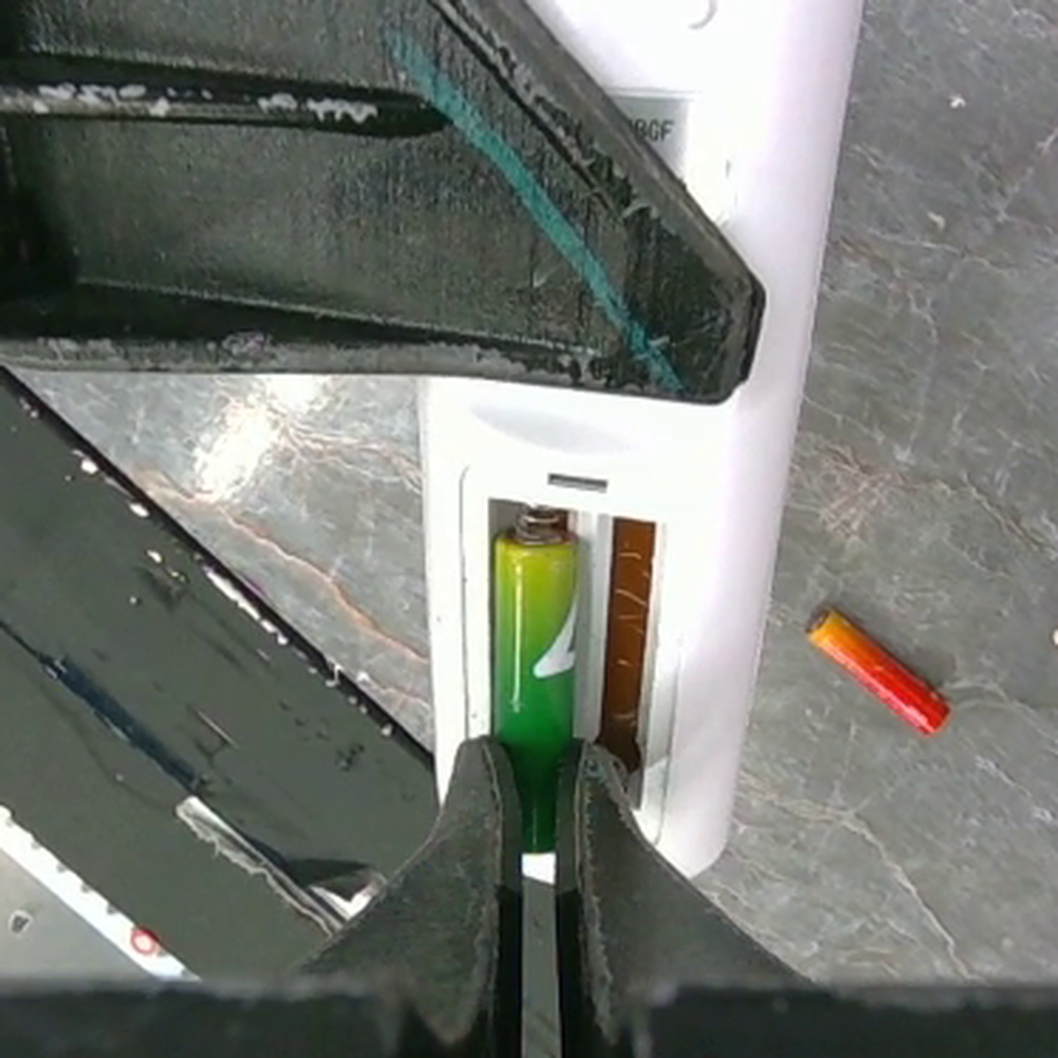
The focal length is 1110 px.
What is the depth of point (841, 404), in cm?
28.1
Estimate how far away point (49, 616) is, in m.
0.333
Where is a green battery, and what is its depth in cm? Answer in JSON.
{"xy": [537, 653], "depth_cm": 13.5}
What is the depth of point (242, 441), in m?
0.309
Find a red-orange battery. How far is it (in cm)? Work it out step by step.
Pixel: (877, 670)
Edges: (816, 617), (945, 722)
Size in the image = sqrt((945 - 816)^2 + (722 - 617)^2) = 166 px
True size: about 4.5 cm
Distance = focal length * true size / size in the image = 1110 * 4.5 / 166 = 30.1 cm
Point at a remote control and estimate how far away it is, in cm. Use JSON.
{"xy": [750, 372], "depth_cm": 10.8}
